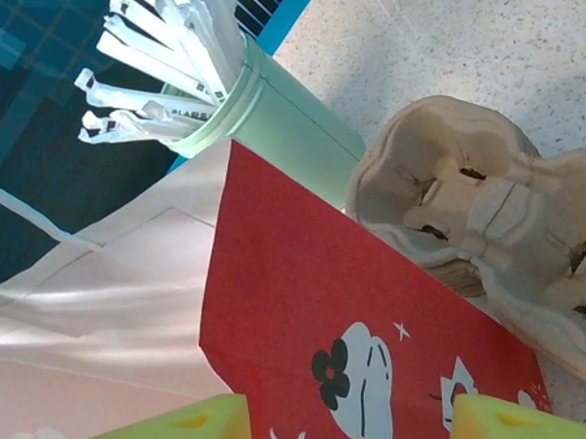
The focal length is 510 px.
From where the camera stands, is the spot at (x=360, y=376) or the spot at (x=59, y=170) closer? spot at (x=360, y=376)
how far away is the spot at (x=361, y=285) from the camera in this shot
[centimeters] Round it. 15
Check: the spot at (x=452, y=3) nearer than 80 centimetres to camera? (Y/N) Y
Which is closer to the camera if you compare the spot at (x=521, y=222) and the spot at (x=233, y=301)? spot at (x=233, y=301)
Give me the range from the camera to the spot at (x=550, y=56). [centimeters] Round it. 38
